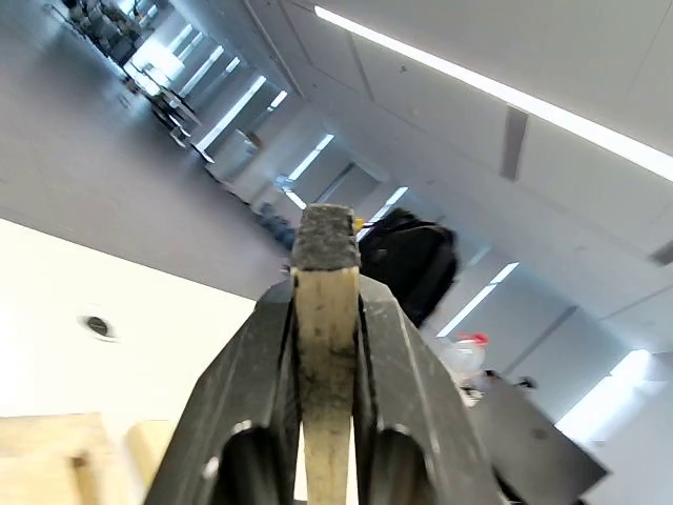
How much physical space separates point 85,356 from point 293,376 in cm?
34.0

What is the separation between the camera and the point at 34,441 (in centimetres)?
19.3

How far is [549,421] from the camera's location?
2.999ft

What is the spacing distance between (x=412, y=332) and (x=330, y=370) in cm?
2.1

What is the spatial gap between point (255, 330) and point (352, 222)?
3.6 centimetres

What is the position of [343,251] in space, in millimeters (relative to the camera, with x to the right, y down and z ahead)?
(2, -4, 70)

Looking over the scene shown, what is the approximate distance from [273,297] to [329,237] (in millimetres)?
20

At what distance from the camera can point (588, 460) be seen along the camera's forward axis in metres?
0.86

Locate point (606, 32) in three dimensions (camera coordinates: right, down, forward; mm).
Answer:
(1325, -1159, 1527)

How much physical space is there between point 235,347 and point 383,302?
0.04 meters

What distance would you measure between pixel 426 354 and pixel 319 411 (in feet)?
0.10

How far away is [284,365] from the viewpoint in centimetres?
6.3

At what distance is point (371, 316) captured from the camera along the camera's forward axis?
2.84 inches

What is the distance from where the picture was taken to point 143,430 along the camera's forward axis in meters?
0.26

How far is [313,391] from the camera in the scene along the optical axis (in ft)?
0.25

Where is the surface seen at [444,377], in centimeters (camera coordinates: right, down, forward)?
(2.1, 2.1, 6.2)

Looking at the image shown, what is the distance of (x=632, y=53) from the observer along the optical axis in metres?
1.51

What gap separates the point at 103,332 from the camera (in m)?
0.35
